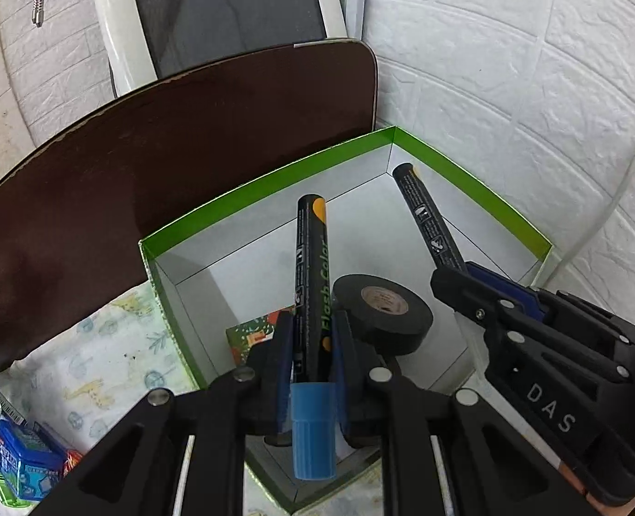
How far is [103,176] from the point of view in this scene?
13.9cm

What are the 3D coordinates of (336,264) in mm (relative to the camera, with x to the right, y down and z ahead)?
(16, 6, 247)

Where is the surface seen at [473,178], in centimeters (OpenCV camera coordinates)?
(14.2, -7.1, 22.3)

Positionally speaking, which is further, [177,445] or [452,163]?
[452,163]

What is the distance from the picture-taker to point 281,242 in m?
0.26

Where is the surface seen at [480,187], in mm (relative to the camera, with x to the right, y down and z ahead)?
(148, -63, 222)

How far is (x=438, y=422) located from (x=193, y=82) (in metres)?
0.20

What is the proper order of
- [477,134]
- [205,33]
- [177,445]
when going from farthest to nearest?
[477,134], [205,33], [177,445]

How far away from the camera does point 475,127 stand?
0.650ft

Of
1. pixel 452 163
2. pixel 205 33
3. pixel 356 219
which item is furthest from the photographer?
pixel 356 219

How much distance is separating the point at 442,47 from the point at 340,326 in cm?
23.6

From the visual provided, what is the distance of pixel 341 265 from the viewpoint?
0.811ft

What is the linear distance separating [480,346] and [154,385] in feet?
0.73

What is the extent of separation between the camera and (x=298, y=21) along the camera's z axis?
0.604ft

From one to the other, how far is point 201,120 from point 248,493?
25.5 centimetres

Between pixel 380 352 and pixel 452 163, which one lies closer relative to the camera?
pixel 380 352

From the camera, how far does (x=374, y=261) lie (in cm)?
25.1

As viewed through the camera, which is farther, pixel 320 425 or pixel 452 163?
pixel 452 163

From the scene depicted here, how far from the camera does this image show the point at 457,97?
19.4 cm

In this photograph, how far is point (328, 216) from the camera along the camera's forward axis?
0.911 ft

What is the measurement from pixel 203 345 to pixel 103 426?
12.3cm

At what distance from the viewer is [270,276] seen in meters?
0.24

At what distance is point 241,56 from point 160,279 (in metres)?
0.17
